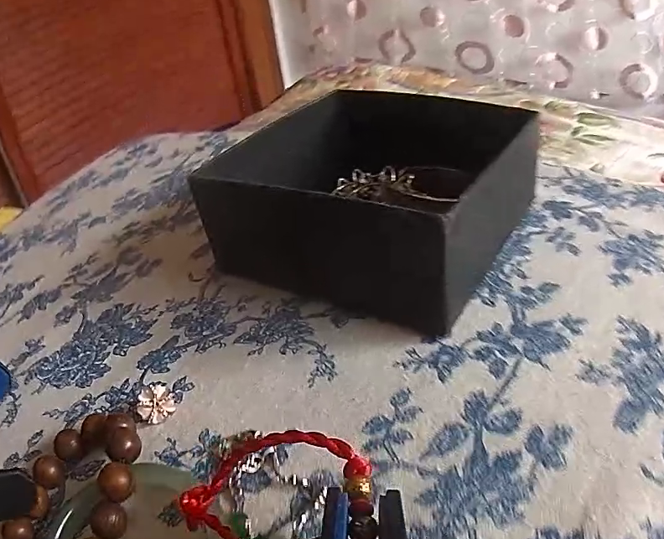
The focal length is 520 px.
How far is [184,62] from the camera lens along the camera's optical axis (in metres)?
1.18

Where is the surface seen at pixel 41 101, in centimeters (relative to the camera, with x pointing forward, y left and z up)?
(86.2, 56.0, 35.6)

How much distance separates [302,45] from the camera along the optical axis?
2.27 m

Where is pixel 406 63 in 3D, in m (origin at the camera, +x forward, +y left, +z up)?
(2.104, -0.302, 0.907)

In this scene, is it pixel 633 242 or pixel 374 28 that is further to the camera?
pixel 374 28

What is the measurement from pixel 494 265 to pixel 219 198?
0.431ft

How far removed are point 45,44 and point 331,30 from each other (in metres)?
1.55

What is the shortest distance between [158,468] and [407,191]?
18.6cm

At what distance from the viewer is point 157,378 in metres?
0.21

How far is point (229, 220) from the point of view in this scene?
236 mm

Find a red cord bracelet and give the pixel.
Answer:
(315, 440)

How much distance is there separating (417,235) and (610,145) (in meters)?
1.05

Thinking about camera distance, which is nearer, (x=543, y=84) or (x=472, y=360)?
(x=472, y=360)

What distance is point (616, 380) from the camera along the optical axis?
17.2 cm

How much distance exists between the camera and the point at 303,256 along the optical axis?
0.724ft

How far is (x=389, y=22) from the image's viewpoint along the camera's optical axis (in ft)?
6.63

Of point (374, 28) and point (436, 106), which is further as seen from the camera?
point (374, 28)

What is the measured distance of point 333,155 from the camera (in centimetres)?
31.5
